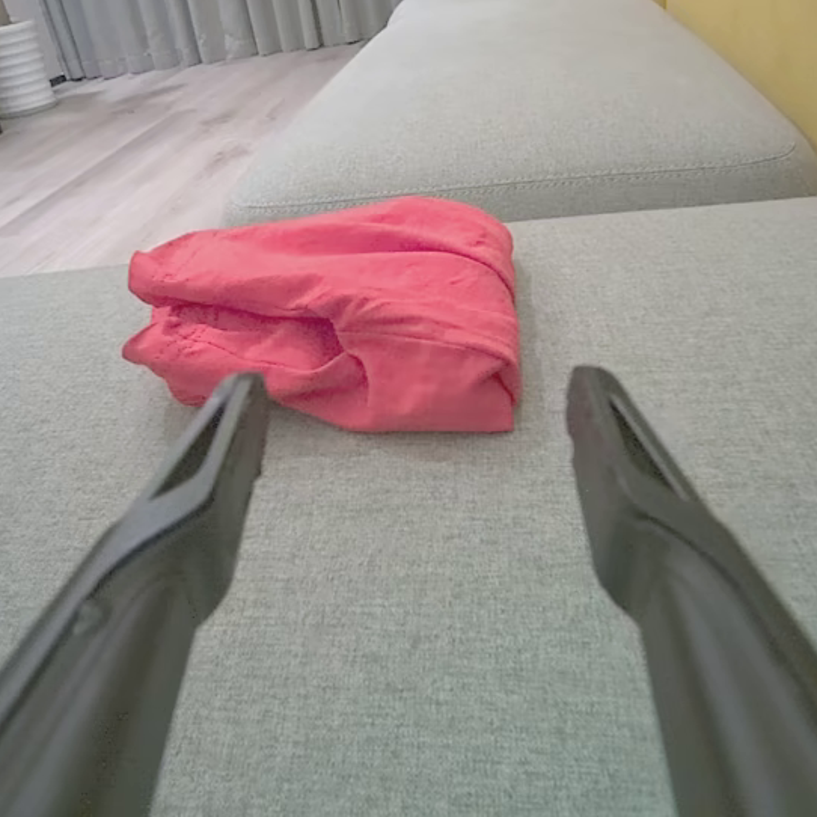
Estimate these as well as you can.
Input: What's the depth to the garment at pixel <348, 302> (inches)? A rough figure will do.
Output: Somewhere near 10 inches.
